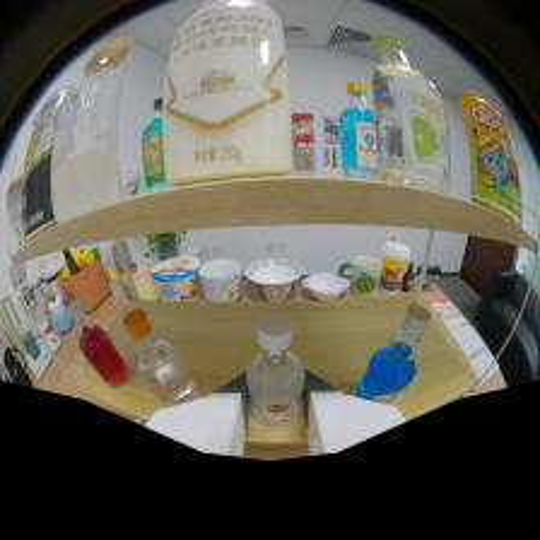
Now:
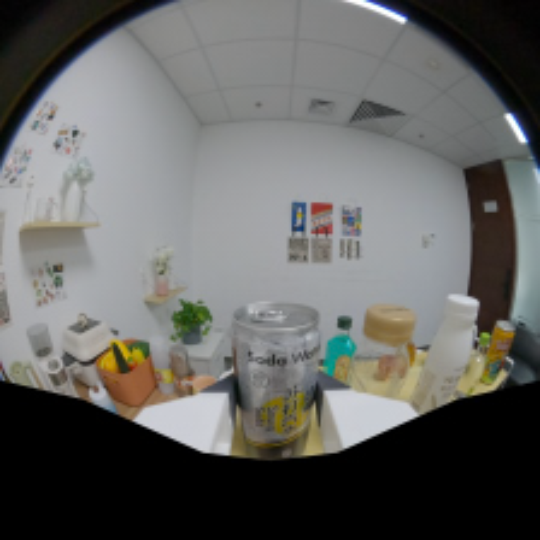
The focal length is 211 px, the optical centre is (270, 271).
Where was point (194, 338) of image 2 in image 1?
[170, 253]
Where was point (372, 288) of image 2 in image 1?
hidden
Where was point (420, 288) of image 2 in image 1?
hidden
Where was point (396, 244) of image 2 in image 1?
hidden
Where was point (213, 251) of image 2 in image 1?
hidden
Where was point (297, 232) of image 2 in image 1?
hidden
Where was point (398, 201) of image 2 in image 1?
hidden
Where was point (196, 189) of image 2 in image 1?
hidden
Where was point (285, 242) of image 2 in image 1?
hidden
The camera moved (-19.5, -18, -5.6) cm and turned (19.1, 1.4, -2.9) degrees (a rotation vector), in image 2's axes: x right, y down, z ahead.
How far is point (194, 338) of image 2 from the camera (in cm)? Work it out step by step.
Match in image 1: (170, 253)
Lens distortion: too large to triangulate
Depth by eye ≈ 128.4 cm
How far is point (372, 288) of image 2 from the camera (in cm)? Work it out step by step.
Match in image 1: hidden, so can't triangulate
Depth by eye ≈ 195.3 cm
